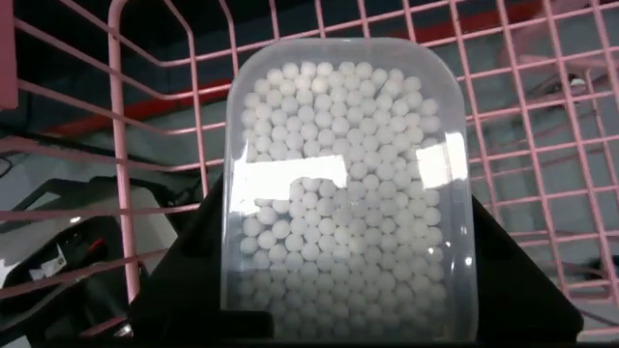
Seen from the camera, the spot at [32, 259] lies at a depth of 69 centimetres.
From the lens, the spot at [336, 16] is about 67 centimetres away.
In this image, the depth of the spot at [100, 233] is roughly 65 centimetres.
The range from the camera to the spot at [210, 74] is 76 centimetres.
